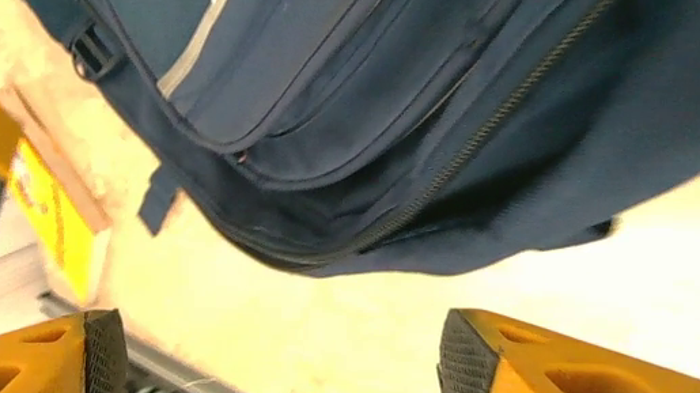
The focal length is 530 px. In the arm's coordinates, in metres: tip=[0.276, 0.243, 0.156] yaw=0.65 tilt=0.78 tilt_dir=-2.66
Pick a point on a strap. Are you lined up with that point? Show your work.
Strap: at (159, 199)
Where the gripper would land if lowered vertically: (498, 195)
Error right in the image ≈ -0.267 m
Error up in the image ≈ -0.103 m
Image right, in the arm's axes = (cos(yaw), sin(yaw)) = (cos(0.65), sin(0.65)) = (0.796, 0.605)
Image up, in the arm's axes = (-sin(yaw), cos(yaw)) = (-0.605, 0.796)
Move = error right × image right + error up × image up = -0.267 × (0.796, 0.605) + (-0.103) × (-0.605, 0.796) = (-0.150, -0.244) m
Goal = tip + move = (0.276, 0.243) + (-0.150, -0.244) = (0.126, -0.001) m
Length of the move = √((-0.150)² + (-0.244)²) = 0.286 m
Lined up (within 0.02 m)? 0.286 ≥ 0.02, so no
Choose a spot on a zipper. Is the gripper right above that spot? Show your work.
Zipper: at (373, 235)
Where the gripper would land if lowered vertically: (498, 195)
Error right in the image ≈ -0.032 m
Error up in the image ≈ -0.019 m
Image right, in the arm's axes = (cos(yaw), sin(yaw)) = (cos(0.65), sin(0.65)) = (0.796, 0.605)
Image up, in the arm's axes = (-sin(yaw), cos(yaw)) = (-0.605, 0.796)
Move = error right × image right + error up × image up = -0.032 × (0.796, 0.605) + (-0.019) × (-0.605, 0.796) = (-0.014, -0.034) m
Goal = tip + move = (0.276, 0.243) + (-0.014, -0.034) = (0.262, 0.209) m
Length of the move = √((-0.014)² + (-0.034)²) = 0.037 m
Lined up (within 0.02 m)? 0.037 ≥ 0.02, so no
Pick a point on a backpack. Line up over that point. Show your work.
Backpack: at (407, 45)
Where the gripper would land if lowered vertically: (498, 195)
Error right in the image ≈ -0.030 m
Error up in the image ≈ 0.039 m
Image right, in the arm's axes = (cos(yaw), sin(yaw)) = (cos(0.65), sin(0.65)) = (0.796, 0.605)
Image up, in the arm's axes = (-sin(yaw), cos(yaw)) = (-0.605, 0.796)
Move = error right × image right + error up × image up = -0.030 × (0.796, 0.605) + 0.039 × (-0.605, 0.796) = (-0.047, 0.013) m
Goal = tip + move = (0.276, 0.243) + (-0.047, 0.013) = (0.229, 0.256) m
Length of the move = √((-0.047)² + 0.013²) = 0.049 m
Already lined up (within 0.02 m)? 0.049 ≥ 0.02, so no
